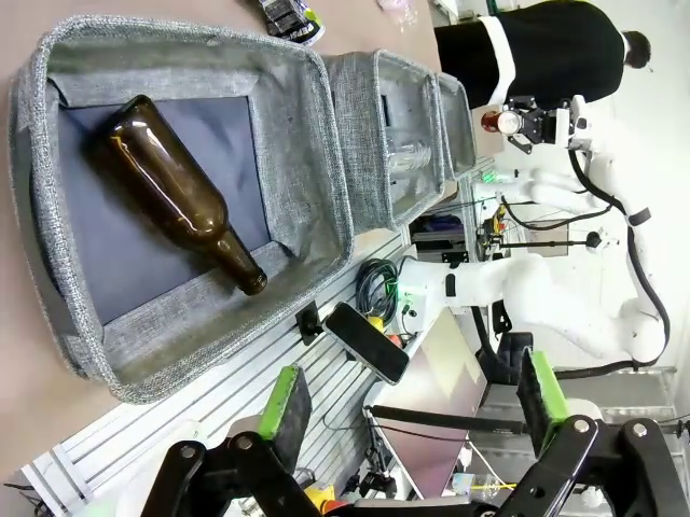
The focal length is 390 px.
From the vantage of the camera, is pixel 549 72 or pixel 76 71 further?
pixel 549 72

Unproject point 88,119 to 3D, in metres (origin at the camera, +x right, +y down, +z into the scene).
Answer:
(-0.184, -0.104, 0.224)

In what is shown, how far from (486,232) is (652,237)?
1.452m

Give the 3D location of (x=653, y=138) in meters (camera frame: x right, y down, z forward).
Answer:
(2.527, -1.033, 2.359)

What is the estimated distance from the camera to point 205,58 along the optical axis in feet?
0.956

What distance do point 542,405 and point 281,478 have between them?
77 mm

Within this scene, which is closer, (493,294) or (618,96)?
(493,294)

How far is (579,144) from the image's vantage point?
685mm

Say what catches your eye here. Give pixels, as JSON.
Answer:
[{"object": "Bottle bin", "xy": [349, 162]}]

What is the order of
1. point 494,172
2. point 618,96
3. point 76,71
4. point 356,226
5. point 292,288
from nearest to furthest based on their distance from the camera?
1. point 76,71
2. point 292,288
3. point 356,226
4. point 494,172
5. point 618,96

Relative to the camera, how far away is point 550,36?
977mm

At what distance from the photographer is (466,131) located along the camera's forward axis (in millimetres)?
927

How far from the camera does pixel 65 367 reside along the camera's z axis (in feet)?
0.718

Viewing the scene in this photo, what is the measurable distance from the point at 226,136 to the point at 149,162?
0.415 feet

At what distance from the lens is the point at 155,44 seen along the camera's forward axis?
0.212 metres

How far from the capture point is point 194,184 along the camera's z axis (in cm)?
26.8

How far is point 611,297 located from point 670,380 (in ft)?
3.683

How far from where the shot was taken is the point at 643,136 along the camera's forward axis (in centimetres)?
241.3
